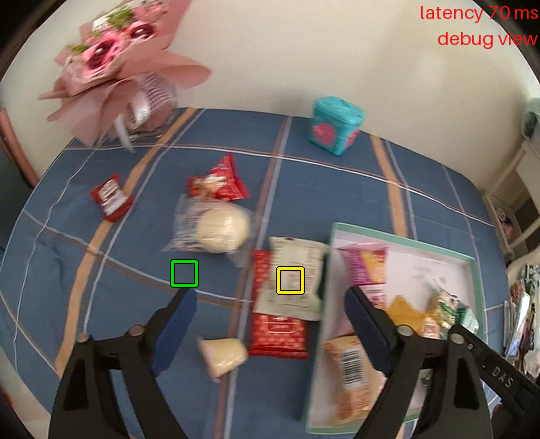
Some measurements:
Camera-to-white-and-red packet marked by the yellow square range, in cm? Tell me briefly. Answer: Looks like 19.7 centimeters.
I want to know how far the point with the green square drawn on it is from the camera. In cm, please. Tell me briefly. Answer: Roughly 22.0 centimeters.
